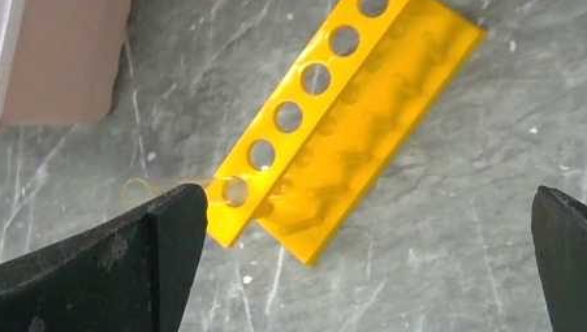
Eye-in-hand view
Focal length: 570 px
<question>Measured from the camera, is the spot at [423, 283] farther than the spot at [566, 225]?</question>
<answer>yes</answer>
<question>Estimate how far from the lens the spot at [0, 73] is.</question>
<answer>approximately 40.6cm</answer>
<question>What distance separates the spot at [39, 24] from the camera?</question>
<answer>approximately 43.1cm</answer>
<question>Verify: the spot at [450, 173] has smaller depth from the camera than the spot at [254, 323].</question>
<answer>yes</answer>
<question>Quick one: depth of the spot at [414, 287]?</question>
<answer>approximately 44.1cm</answer>
